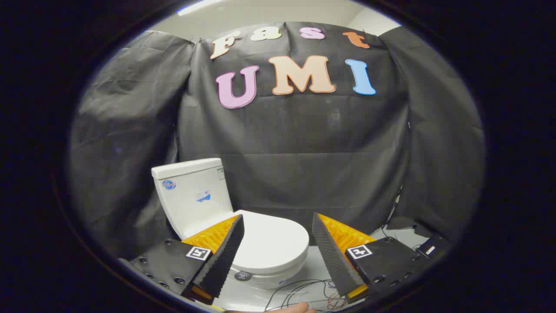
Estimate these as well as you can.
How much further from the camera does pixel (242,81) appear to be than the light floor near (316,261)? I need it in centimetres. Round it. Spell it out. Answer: thirteen centimetres
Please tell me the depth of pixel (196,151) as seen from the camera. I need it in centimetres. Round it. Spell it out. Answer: eighty-one centimetres
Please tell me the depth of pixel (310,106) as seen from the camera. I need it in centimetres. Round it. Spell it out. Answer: sixty-eight centimetres
